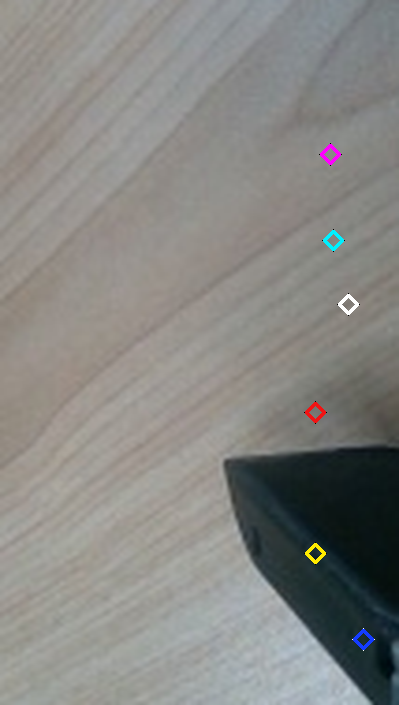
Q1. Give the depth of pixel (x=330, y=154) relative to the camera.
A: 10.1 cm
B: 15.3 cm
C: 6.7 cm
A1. A

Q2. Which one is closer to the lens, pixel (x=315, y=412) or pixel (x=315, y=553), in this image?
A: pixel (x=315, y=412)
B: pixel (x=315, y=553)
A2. B

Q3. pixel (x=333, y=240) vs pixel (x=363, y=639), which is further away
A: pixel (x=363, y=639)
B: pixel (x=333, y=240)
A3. B

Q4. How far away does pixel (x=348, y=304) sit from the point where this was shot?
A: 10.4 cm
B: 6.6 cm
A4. A

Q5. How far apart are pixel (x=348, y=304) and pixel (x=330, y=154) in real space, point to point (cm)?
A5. 1.9 cm

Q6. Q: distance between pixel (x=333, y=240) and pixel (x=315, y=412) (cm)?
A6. 2.3 cm

